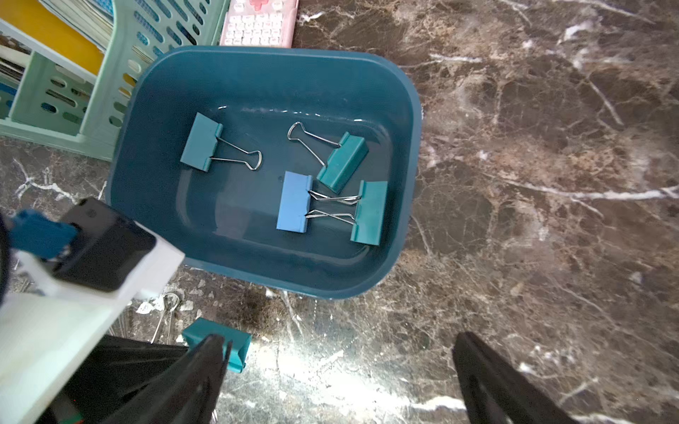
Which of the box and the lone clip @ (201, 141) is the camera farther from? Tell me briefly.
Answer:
Farther: the lone clip
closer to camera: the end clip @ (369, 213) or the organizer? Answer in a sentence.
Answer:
The end clip is nearer.
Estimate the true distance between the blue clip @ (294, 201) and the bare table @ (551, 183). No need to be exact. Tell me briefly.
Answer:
Around 0.22 metres.
